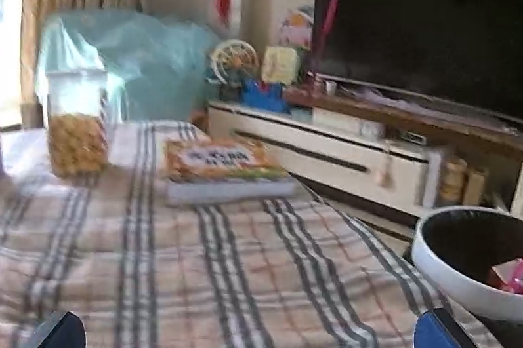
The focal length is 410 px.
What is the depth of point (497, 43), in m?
1.244
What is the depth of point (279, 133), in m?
1.843
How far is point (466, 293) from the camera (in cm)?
30.9
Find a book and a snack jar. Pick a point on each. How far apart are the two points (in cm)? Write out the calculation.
Book: at (205, 170), depth ≈ 52.0 cm
Snack jar: at (77, 96), depth ≈ 52.0 cm
Gap across the image ≈ 21.2 cm
Depth gap = 52.0 - 52.0 = 0.0 cm
Total distance = √(gap across the image² + depth gap²) = √(21.2² + 0.0²) = 21.2 cm
